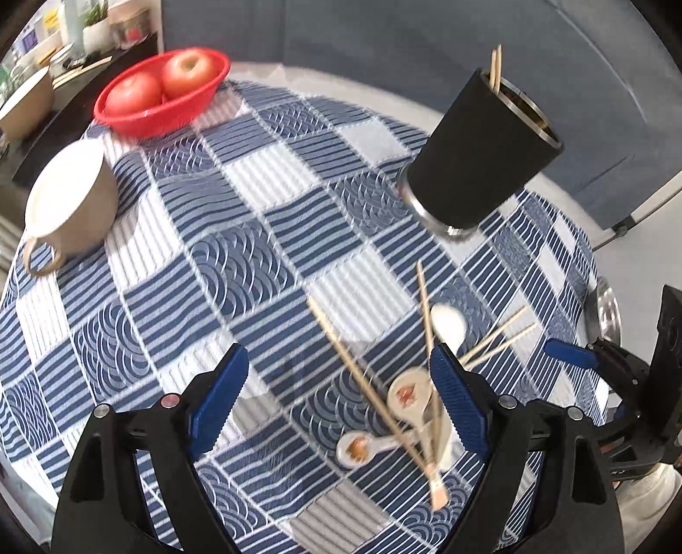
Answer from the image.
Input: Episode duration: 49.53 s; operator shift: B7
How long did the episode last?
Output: The episode lasted 49.53 s.
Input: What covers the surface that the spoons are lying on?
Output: They are lying on a blue and white patchwork-patterned cloth.
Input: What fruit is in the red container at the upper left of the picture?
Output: Apples
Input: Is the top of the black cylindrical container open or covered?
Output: Open
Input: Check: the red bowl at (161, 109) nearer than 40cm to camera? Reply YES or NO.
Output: YES
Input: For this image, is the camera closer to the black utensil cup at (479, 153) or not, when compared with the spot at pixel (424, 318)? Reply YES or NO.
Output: YES
